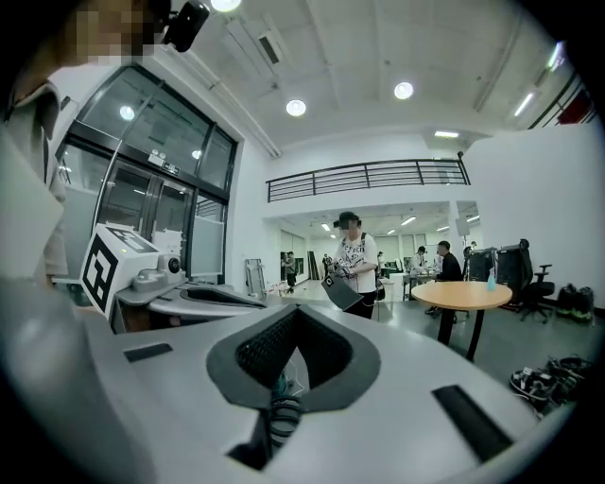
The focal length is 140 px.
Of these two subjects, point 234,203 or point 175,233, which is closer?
point 175,233

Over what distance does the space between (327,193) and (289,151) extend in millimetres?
2274

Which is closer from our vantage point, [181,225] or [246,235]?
[181,225]

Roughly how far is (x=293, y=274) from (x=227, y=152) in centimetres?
491.5

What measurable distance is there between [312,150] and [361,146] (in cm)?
158.0

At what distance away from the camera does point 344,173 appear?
3813 mm

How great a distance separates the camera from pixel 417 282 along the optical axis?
291.5 cm

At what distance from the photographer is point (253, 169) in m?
4.09

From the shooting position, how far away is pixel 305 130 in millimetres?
4114

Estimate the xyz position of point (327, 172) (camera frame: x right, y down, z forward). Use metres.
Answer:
(0.871, -1.922, 4.043)

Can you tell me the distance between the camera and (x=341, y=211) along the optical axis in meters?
3.89

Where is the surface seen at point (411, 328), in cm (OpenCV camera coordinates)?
(172.2, 140.5, 161.4)

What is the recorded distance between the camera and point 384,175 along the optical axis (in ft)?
11.31

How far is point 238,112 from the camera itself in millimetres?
2950

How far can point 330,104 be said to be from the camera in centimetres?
312.0

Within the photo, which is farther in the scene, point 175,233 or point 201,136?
point 201,136

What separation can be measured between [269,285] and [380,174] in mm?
4808
